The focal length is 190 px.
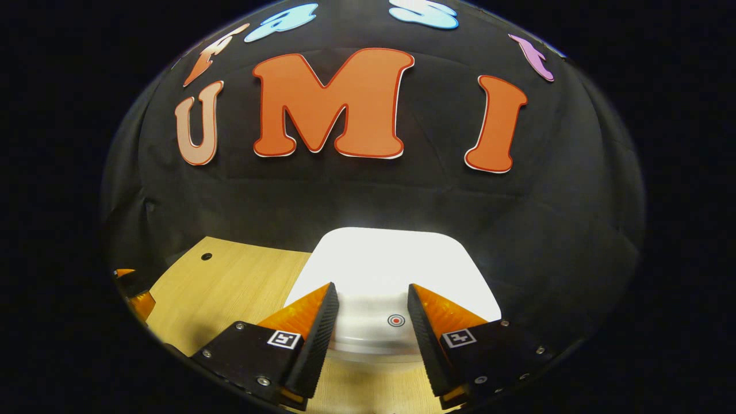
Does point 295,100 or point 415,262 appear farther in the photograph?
point 295,100

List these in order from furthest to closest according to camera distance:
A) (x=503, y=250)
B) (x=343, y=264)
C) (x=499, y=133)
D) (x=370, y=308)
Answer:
(x=503, y=250) > (x=499, y=133) > (x=343, y=264) > (x=370, y=308)

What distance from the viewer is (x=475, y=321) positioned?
0.076 m

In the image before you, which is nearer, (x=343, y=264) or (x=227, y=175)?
(x=343, y=264)

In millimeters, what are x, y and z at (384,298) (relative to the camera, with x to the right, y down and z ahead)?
(15, 90, 155)

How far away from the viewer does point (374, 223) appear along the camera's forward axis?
506 mm

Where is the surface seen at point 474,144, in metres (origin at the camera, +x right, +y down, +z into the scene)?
(0.247, -0.181, 0.354)

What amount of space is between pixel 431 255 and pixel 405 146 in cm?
26.7

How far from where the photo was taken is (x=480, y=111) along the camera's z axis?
0.980ft

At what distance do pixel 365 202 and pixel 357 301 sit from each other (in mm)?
335

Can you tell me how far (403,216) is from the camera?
0.489 metres

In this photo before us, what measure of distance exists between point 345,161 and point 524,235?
628 mm

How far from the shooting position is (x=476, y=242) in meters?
0.552

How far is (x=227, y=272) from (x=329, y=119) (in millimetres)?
599

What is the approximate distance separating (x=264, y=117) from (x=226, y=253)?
1.863 ft

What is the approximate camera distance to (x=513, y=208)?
0.457 m

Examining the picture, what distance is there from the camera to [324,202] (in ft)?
1.528

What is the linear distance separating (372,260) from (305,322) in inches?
5.16

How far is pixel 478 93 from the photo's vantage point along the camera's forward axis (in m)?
0.271

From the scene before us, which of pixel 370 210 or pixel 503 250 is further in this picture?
pixel 503 250

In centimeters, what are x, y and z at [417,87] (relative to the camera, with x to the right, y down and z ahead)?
(9.9, -28.9, 28.3)

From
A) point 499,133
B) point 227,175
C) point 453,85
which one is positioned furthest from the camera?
point 227,175

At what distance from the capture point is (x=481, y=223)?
1.647ft
